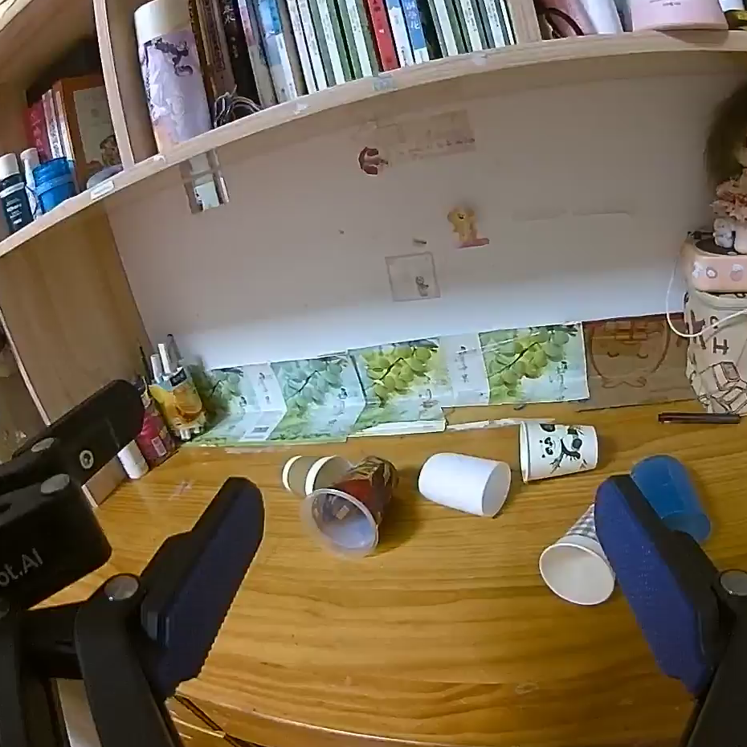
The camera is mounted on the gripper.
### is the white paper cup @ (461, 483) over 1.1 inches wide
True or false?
True

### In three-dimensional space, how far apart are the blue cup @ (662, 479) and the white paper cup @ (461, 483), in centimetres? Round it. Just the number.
21

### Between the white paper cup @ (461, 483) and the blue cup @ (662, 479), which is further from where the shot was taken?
white paper cup

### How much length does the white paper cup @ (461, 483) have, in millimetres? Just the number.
102

